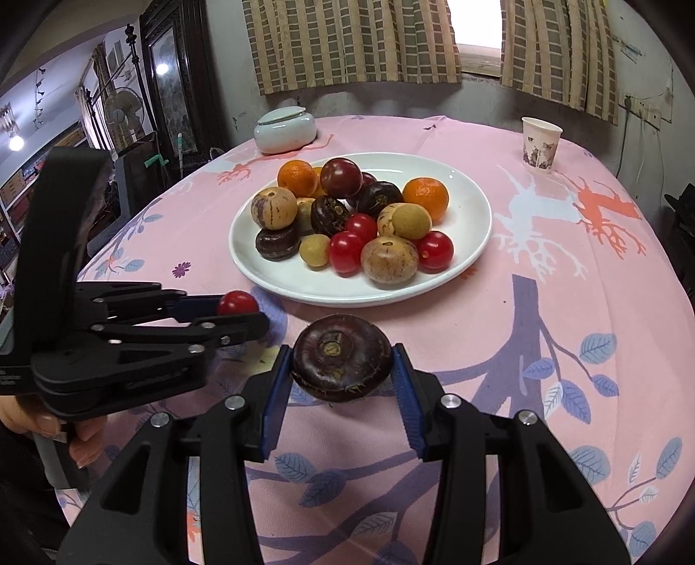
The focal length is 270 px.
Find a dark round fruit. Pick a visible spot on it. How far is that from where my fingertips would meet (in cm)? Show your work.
Where the fingertips would meet: at (346, 357), depth ≈ 12.9 cm
Dark round fruit: at (341, 353), depth ≈ 10.8 cm
Forward = object depth - fingertip depth = 10.8 - 12.9 = -2.1 cm
Right of the fingertips ≈ -0.2 cm
Down from the fingertips ≈ -0.8 cm
Total distance = sqrt(forward^2 + right^2 + down^2) = sqrt((-2.1)^2 + (-0.2)^2 + (-0.8)^2) = 2.3 cm
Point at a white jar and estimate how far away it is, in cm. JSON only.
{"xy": [283, 130], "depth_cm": 46.5}
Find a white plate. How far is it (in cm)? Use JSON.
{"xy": [467, 222], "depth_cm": 23.0}
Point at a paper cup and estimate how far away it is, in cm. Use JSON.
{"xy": [541, 136], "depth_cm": 27.4}
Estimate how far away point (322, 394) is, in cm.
10.3
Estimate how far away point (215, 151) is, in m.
1.19
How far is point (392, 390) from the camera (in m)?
0.15
